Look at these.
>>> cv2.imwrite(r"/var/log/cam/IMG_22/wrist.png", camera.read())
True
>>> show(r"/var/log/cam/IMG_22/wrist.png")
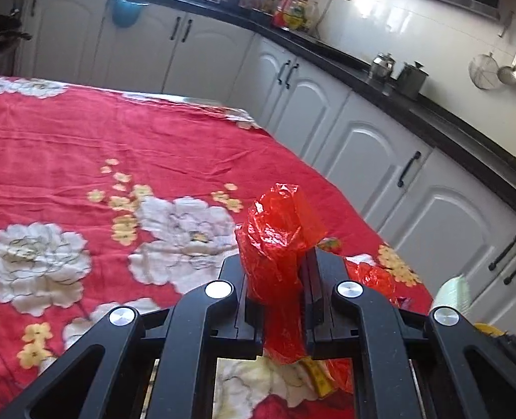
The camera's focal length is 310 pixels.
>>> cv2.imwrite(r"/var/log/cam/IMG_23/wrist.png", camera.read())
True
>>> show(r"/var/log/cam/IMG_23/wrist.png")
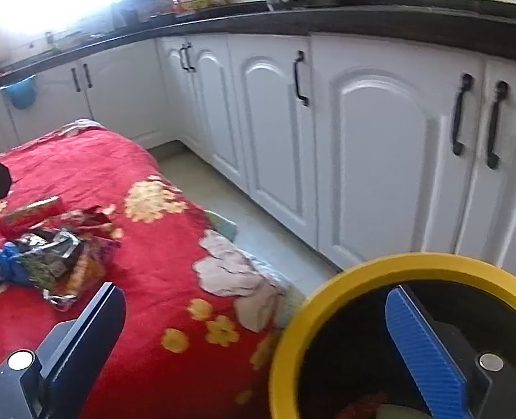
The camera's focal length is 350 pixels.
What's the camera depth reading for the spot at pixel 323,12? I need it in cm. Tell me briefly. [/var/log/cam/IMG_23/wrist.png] Estimated at 56.5 cm.
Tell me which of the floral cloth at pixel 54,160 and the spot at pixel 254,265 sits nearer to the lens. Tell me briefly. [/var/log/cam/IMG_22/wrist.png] The spot at pixel 254,265 is the nearer one.
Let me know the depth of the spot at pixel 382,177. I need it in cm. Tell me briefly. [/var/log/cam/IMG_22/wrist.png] 95.4 cm from the camera.
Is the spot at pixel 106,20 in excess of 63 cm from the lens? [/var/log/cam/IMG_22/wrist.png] Yes.
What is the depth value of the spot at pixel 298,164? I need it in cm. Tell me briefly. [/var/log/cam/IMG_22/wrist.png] Somewhere near 61.4 cm.
